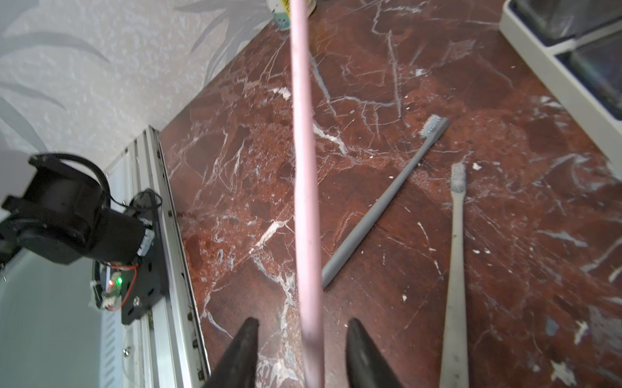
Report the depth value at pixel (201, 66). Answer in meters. 0.526
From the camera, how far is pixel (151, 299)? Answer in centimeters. 27.7
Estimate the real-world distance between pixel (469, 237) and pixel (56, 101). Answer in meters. 0.692
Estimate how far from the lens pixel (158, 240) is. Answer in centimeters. 32.5
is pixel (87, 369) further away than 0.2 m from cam Yep.
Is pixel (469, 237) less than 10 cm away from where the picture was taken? Nope.
